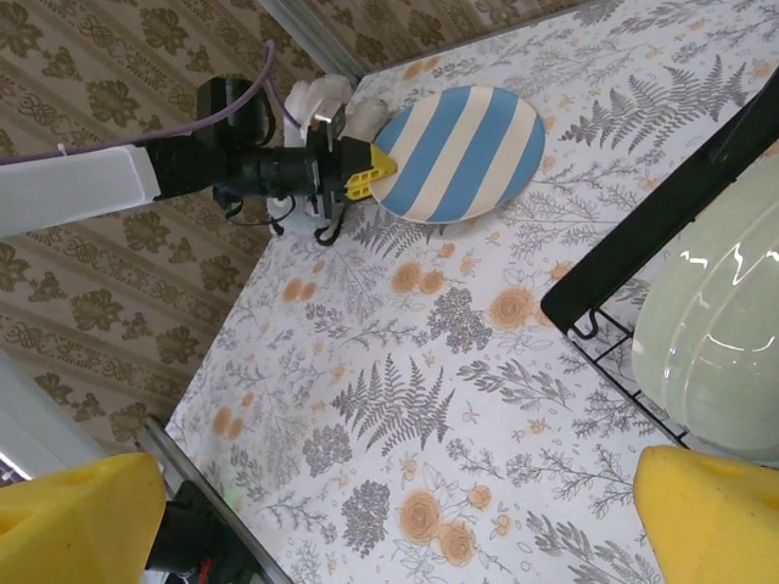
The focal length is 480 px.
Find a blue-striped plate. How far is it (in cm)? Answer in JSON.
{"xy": [466, 146], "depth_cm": 54.6}
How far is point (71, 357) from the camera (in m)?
0.704
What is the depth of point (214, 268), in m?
0.831
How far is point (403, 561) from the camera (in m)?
0.380
